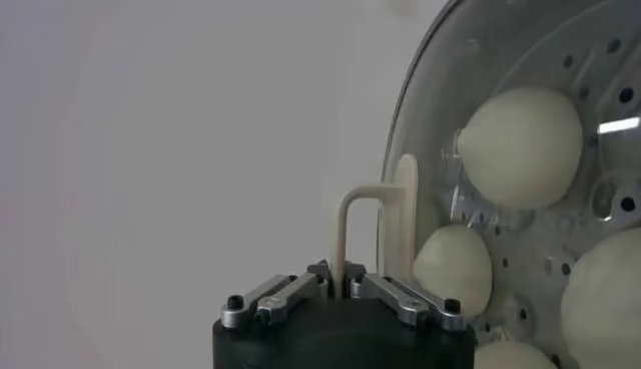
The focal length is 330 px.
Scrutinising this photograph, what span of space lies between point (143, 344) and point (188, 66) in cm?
40.1

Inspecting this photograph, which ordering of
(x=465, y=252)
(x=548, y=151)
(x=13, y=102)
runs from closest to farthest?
(x=548, y=151) < (x=465, y=252) < (x=13, y=102)

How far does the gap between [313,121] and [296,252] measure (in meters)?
0.19

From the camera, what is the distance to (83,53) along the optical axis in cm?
46.0

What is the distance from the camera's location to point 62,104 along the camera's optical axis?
45.9cm

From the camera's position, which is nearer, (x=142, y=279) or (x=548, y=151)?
(x=548, y=151)

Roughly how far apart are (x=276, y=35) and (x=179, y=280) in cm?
38.1

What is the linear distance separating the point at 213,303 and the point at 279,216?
0.516 ft

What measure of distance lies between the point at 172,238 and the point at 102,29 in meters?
0.31

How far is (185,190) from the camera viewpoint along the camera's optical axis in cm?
47.2

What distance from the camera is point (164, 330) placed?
46.8cm

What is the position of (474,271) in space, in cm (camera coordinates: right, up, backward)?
(12.5, -7.0, -26.9)

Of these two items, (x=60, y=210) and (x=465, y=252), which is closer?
(x=465, y=252)

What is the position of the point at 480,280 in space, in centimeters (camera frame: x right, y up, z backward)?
(13.0, -7.7, -26.9)

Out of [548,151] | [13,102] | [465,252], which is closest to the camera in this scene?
[548,151]

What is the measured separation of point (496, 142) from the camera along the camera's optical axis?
22.0cm

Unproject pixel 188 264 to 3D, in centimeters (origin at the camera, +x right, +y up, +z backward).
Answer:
(-19.2, -11.2, -47.2)

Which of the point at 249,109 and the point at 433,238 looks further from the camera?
the point at 249,109

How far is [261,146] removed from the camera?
0.48 m

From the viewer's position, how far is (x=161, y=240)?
469 millimetres

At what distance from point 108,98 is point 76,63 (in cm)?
6.6

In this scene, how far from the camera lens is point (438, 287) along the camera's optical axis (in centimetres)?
27.3

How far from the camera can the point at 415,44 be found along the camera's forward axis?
1.649 feet
